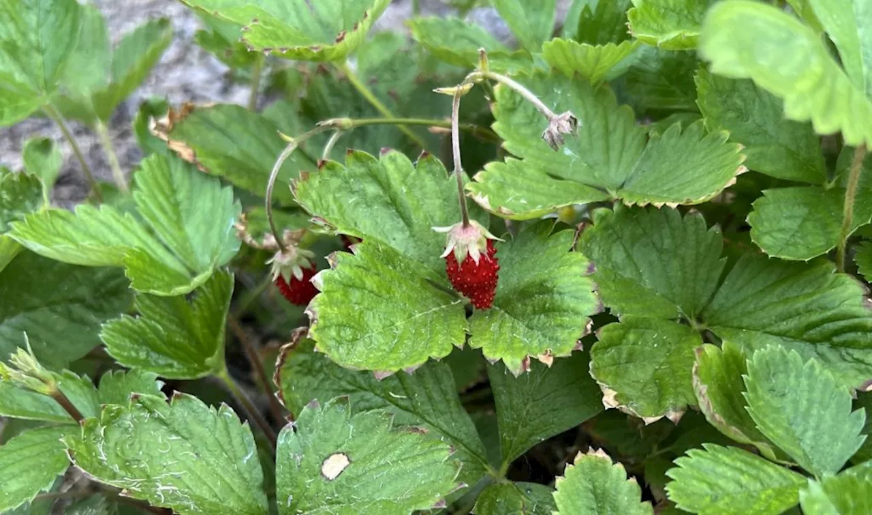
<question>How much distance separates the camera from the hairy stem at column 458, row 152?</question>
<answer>0.197 metres.</answer>
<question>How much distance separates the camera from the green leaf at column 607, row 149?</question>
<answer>0.219 metres.</answer>
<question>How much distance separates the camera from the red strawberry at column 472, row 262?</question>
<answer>0.196 metres.</answer>
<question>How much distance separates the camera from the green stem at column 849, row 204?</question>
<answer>0.198 metres.</answer>
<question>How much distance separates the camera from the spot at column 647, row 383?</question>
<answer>0.196 metres.</answer>
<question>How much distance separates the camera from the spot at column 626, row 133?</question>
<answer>0.219 metres.</answer>
